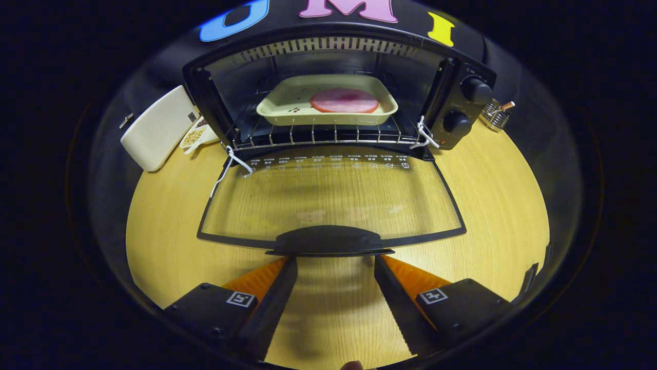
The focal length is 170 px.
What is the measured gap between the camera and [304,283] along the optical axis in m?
0.147

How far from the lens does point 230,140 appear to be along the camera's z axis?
0.186 meters

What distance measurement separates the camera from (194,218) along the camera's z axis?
180 millimetres

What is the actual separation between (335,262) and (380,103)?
210mm

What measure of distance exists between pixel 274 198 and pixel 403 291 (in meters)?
0.174

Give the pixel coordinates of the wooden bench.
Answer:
(503,205)

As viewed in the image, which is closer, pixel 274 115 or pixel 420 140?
pixel 274 115

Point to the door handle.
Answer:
[328,240]

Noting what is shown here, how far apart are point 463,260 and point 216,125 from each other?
36.9 cm

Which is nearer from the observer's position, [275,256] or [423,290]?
[423,290]

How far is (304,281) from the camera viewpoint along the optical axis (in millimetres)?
148

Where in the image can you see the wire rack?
[328,136]

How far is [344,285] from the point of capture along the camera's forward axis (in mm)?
144

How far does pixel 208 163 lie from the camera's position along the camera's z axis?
230mm

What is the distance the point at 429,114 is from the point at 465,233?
17.9cm

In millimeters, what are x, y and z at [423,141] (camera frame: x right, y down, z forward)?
(112, -71, 179)

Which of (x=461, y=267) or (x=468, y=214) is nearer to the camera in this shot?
(x=461, y=267)

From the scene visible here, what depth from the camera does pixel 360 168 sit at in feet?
0.701

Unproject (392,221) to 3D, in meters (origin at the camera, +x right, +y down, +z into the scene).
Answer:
(0.066, 0.038, 0.177)

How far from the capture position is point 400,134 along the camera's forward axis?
0.181 meters
